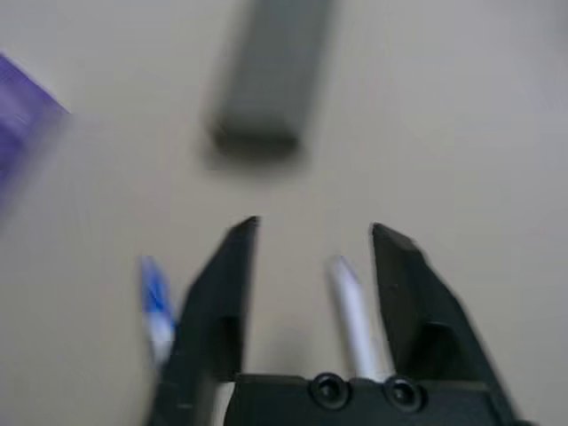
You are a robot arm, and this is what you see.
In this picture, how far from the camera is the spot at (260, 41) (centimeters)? 21.3cm
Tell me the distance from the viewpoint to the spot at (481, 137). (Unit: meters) 0.206m
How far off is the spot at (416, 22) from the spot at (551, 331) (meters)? 0.207m
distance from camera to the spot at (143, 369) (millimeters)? 187mm
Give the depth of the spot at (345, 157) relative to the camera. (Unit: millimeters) 213mm
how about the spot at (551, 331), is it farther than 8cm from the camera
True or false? true
